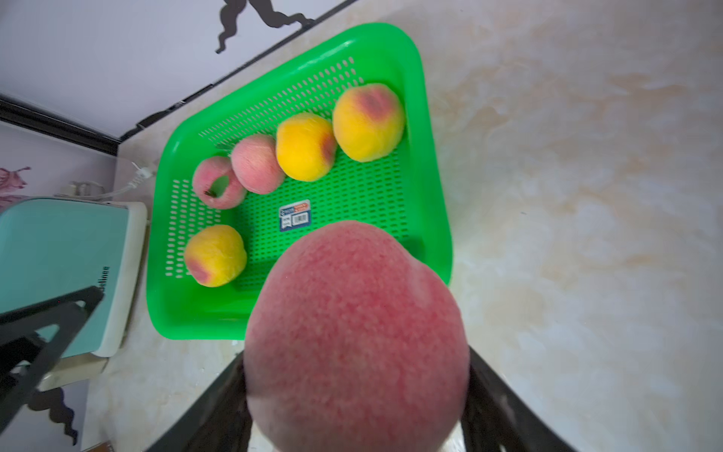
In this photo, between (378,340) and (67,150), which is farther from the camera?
(67,150)

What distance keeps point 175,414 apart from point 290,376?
0.492 metres

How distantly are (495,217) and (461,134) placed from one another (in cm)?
9.3

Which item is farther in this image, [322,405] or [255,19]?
[255,19]

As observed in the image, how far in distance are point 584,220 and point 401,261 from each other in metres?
0.236

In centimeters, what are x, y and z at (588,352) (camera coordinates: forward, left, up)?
(20.8, -19.4, -10.3)

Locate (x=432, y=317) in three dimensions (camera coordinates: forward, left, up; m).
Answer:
(0.073, -0.023, -0.027)

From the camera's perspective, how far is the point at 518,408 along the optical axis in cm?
6.5

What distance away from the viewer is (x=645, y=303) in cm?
19.9

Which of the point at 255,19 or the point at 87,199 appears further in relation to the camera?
the point at 87,199

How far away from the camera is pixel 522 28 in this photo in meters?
0.271

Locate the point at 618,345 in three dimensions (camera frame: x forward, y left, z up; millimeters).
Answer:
(201, -212, -95)

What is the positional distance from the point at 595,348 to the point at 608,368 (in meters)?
0.014

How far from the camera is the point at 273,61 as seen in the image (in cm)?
44.2

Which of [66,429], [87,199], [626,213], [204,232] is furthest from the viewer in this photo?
[66,429]

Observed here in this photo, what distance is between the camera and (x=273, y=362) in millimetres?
71

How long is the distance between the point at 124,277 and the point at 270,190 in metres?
0.383

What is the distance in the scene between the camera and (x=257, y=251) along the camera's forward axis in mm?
378

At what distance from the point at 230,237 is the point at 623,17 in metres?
0.479

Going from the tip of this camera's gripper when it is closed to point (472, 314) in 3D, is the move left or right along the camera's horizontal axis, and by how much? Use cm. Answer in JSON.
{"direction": "right", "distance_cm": 11.6}

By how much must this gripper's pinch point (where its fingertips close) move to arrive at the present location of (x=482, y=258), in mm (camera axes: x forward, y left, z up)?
(157, -129, 13)

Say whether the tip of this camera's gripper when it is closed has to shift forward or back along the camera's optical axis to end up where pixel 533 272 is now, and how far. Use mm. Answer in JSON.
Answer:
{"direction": "forward", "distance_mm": 137}

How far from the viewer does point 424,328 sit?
0.234 ft

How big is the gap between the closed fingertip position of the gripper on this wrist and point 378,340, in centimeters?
3.4

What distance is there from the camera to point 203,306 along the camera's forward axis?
1.153 ft

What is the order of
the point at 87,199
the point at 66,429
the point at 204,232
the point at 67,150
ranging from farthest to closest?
1. the point at 67,150
2. the point at 66,429
3. the point at 87,199
4. the point at 204,232

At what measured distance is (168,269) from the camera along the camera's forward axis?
0.342 meters
